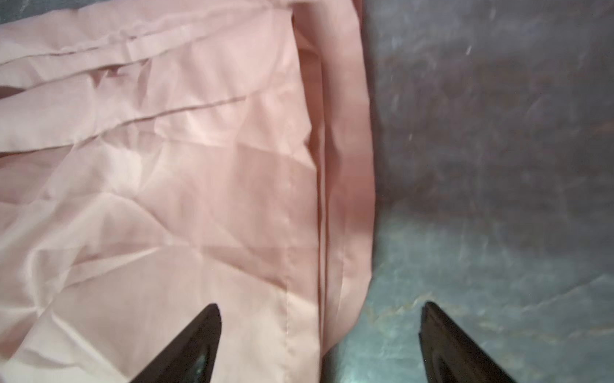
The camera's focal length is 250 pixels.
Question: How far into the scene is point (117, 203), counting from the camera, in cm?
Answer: Its depth is about 17.4cm.

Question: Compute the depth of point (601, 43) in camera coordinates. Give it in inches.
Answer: Around 5.2in.

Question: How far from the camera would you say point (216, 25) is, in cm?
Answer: Around 18.5cm.

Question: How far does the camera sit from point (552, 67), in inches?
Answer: I'd say 5.4in.

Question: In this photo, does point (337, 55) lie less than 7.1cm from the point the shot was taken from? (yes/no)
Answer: no

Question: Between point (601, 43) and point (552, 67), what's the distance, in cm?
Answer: Close to 2.7cm.

